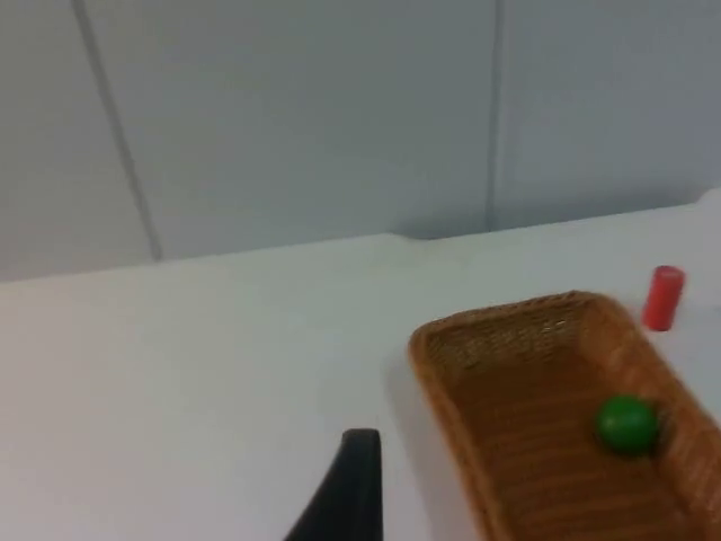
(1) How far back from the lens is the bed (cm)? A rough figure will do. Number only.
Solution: No bed in view.
(2) What's the distance from my viewpoint to point <228, 453> (cm)? A rough figure will do. Number only.
Solution: 58
